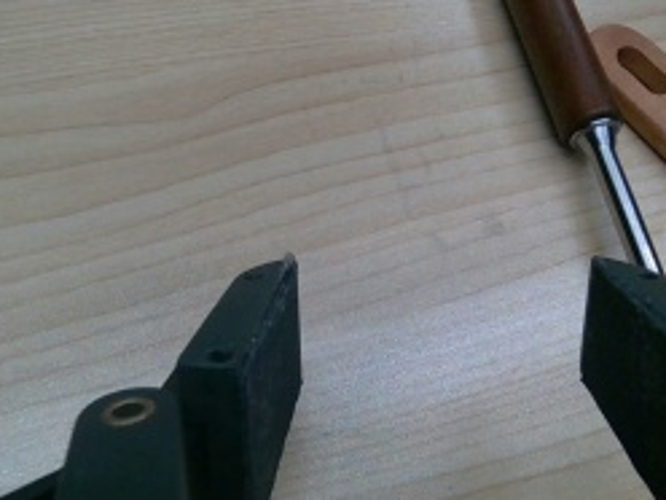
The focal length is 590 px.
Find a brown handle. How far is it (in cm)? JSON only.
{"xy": [554, 33], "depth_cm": 16.7}
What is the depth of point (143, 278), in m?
0.139
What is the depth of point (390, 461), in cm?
12.9
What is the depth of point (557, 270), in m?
0.153
